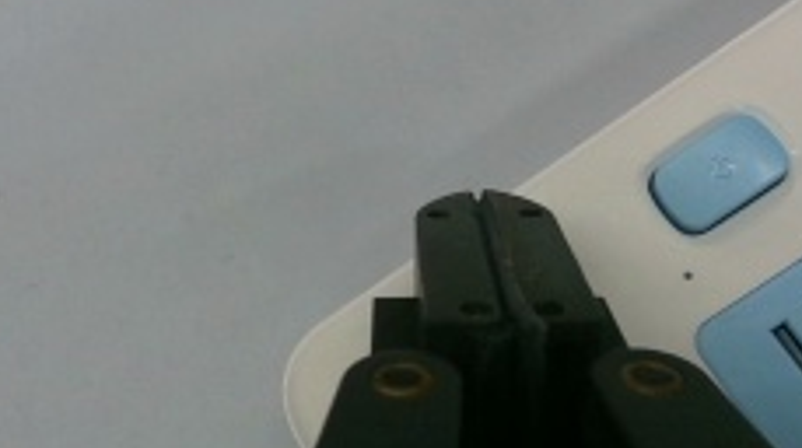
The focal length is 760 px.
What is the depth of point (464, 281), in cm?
8.4
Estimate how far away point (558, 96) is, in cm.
14.9
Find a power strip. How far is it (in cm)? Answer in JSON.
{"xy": [793, 309], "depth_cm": 10.2}
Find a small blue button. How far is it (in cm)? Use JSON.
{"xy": [719, 169], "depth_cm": 10.7}
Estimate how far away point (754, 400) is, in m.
0.100
